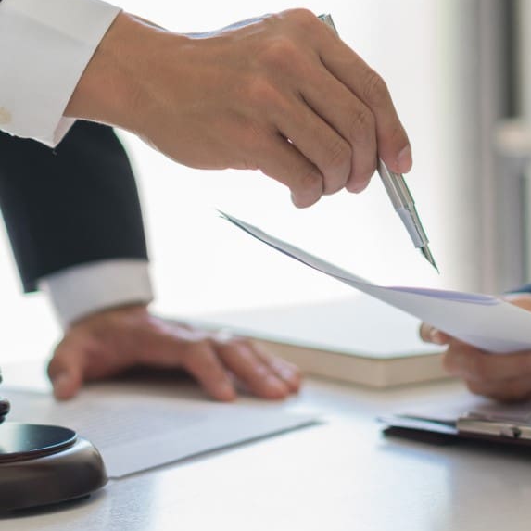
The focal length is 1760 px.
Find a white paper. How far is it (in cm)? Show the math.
Position in the image: (153, 421)
Edges: (8, 418), (314, 421)
Apparent size = √((314 - 8)² + (421 - 418)²) = 306 px
True size ≈ 20.1 cm
Depth = focal length · true size / apparent size = 1760 · 20.1 / 306 = 115.6 cm
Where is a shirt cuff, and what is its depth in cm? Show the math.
Position in the image: (97, 287)
Edges: (50, 296), (150, 278)
Apparent size = √((150 - 50)² + (296 - 278)²) = 102 px
True size ≈ 8.0 cm
Depth = focal length · true size / apparent size = 1760 · 8.0 / 102 = 138.0 cm
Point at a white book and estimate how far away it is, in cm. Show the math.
Position in the image: (342, 340)
Edges: (195, 320), (440, 359)
Apparent size = √((440 - 195)² + (359 - 320)²) = 248 px
True size ≈ 19.3 cm
Depth = focal length · true size / apparent size = 1760 · 19.3 / 248 = 137.0 cm
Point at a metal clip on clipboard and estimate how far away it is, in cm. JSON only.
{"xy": [519, 427], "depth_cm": 104.0}
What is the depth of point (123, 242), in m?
1.429
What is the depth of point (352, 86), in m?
0.996
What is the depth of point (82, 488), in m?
0.973
